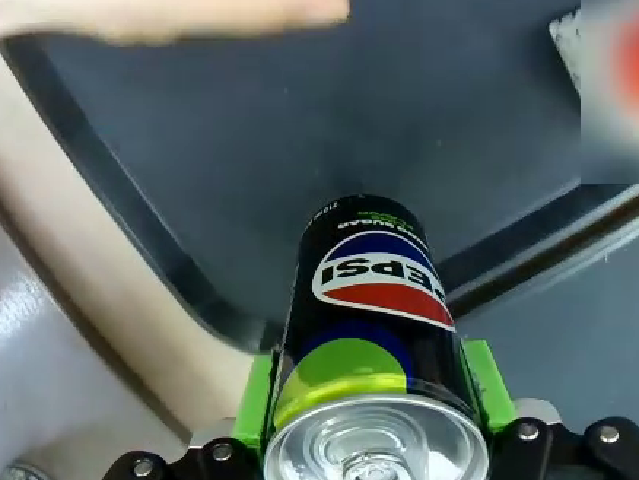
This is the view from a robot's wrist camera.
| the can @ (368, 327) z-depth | 11.5 centimeters |
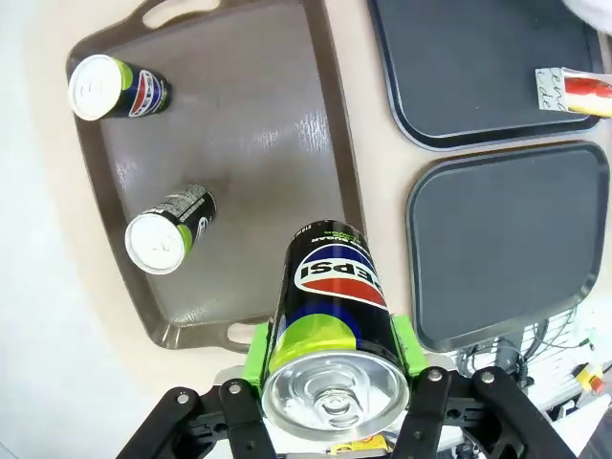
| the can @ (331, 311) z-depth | 11.4 centimeters |
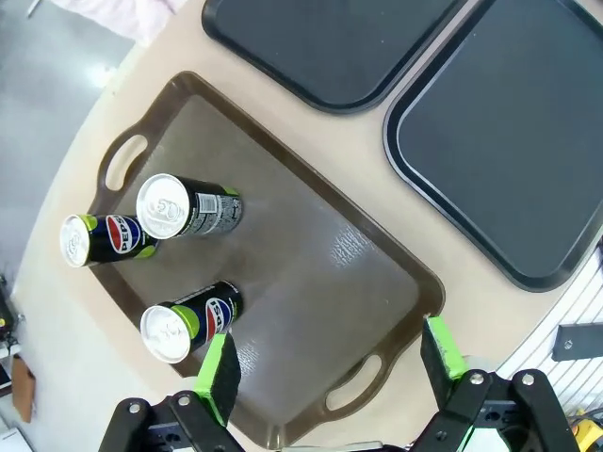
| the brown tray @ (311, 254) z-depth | 35.1 centimeters |
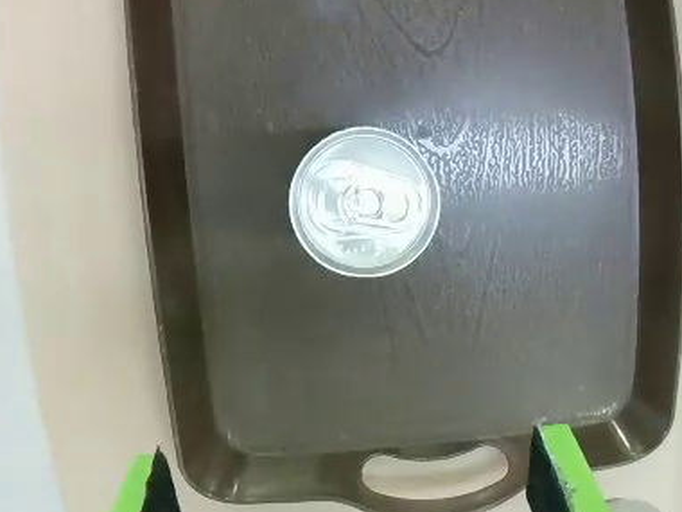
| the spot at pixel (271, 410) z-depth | 35.9 centimeters |
